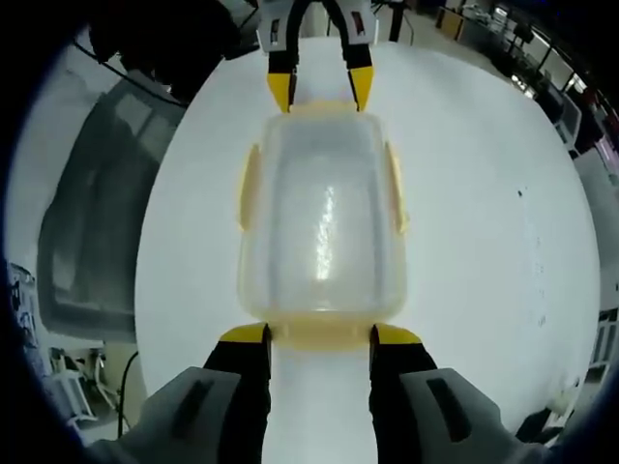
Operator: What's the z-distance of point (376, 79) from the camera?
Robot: Approx. 27.6 centimeters.
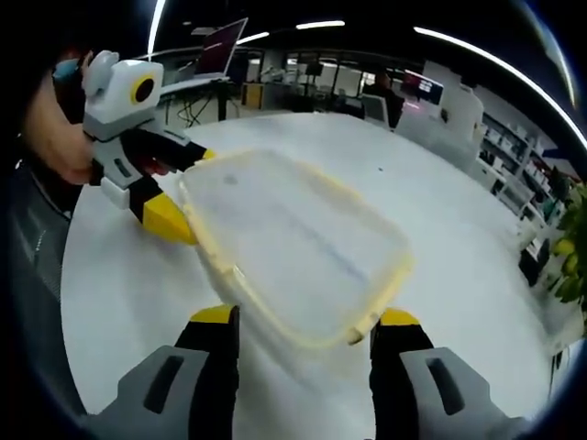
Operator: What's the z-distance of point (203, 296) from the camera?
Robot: Approx. 13.8 centimeters.
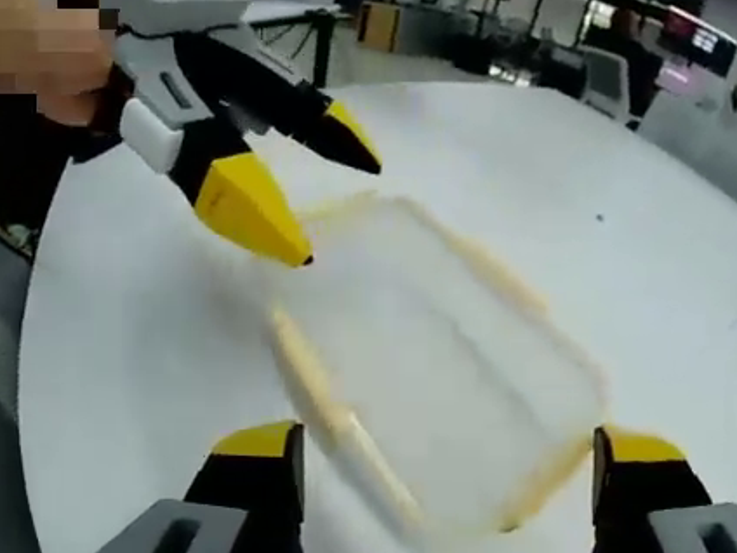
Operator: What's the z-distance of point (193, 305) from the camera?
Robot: Approx. 24.2 centimeters.
